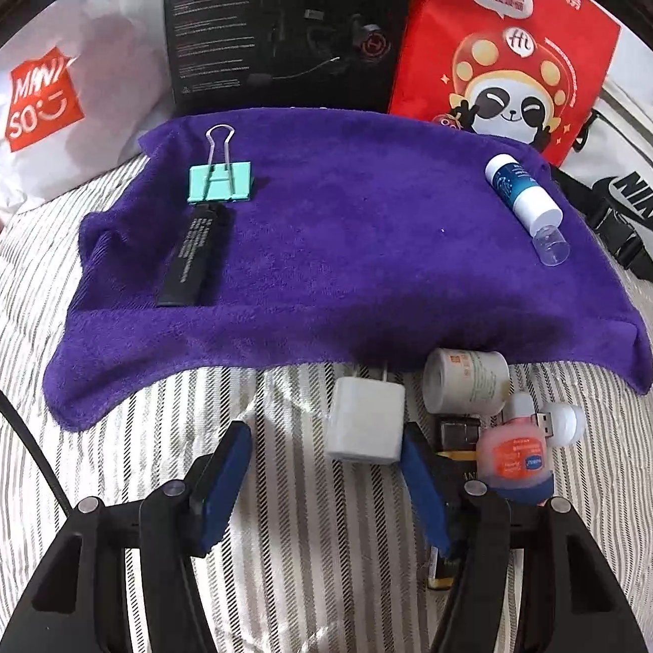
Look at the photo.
Between the white charger at pixel (365, 420) and the green binder clip, the more distant from the lens is the green binder clip.
The camera's distance to the purple towel comes out to 17cm.
The white charger at pixel (365, 420) has a width of 3cm.
The distance from the purple towel at pixel (373, 245) to the white charger at pixel (365, 420) is 11cm.
